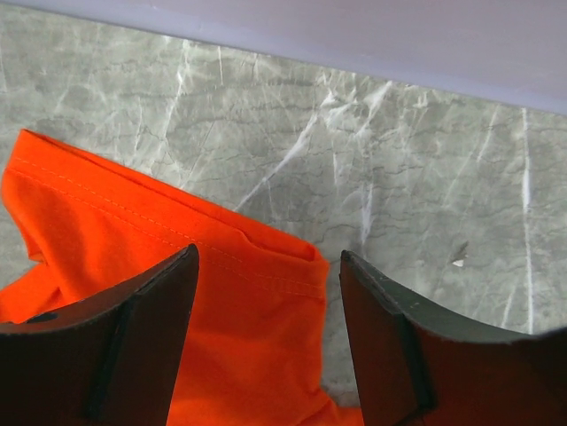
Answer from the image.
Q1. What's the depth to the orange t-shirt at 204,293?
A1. approximately 16.7 cm

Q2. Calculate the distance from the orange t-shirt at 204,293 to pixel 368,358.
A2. approximately 9.1 cm

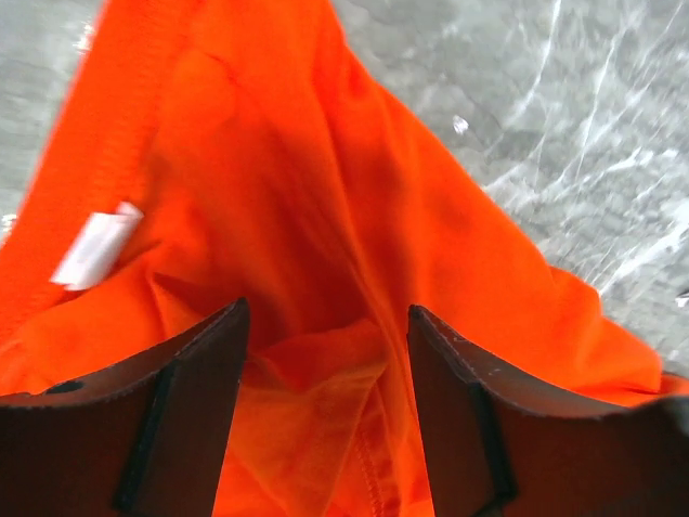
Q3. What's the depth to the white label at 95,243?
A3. approximately 13.4 cm

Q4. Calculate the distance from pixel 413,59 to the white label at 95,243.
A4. approximately 13.2 cm

